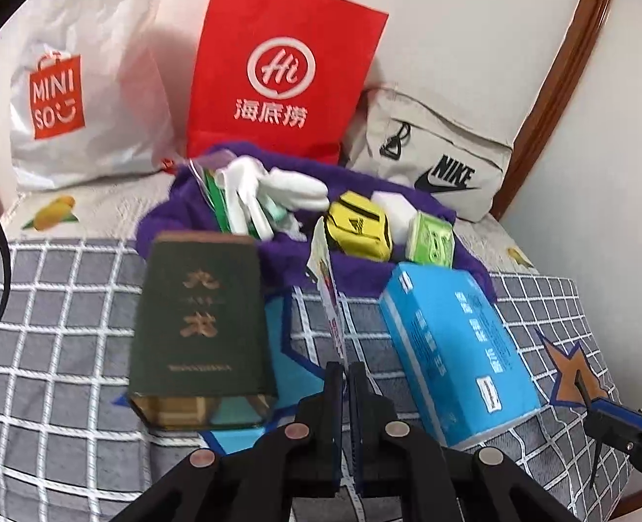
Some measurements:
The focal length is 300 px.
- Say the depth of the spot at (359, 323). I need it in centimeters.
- 26 centimeters.
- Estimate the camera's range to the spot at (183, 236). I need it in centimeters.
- 19 centimeters.
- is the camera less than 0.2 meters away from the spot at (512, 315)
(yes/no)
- No.
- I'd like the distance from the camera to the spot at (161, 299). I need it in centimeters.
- 15 centimeters.
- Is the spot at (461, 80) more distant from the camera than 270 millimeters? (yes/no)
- Yes.
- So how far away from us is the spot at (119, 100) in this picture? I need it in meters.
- 0.24 meters.
